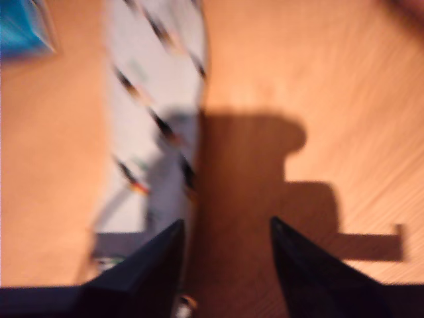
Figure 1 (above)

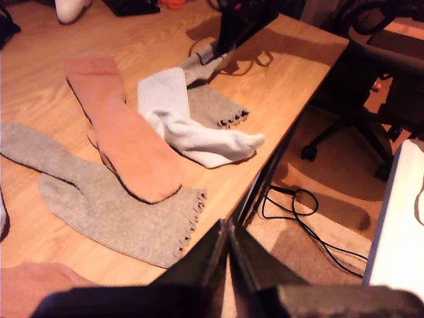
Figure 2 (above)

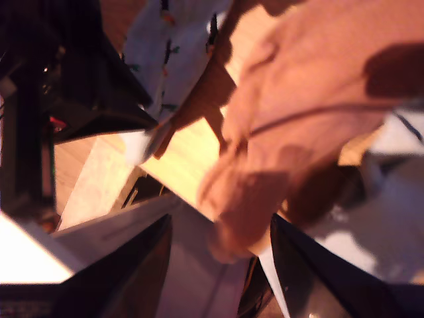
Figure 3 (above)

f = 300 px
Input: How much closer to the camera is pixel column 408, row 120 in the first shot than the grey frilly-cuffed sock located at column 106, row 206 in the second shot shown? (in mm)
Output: 105
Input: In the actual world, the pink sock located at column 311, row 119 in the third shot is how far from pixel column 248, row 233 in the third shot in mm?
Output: 93
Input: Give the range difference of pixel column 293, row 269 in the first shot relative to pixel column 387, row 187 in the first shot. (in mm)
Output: -77
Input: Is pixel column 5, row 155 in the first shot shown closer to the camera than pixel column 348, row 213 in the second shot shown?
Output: yes
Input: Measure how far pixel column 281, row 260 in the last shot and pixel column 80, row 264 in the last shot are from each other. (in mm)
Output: 283
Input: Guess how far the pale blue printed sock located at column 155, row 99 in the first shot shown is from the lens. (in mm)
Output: 194
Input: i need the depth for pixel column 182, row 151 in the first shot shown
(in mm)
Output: 182
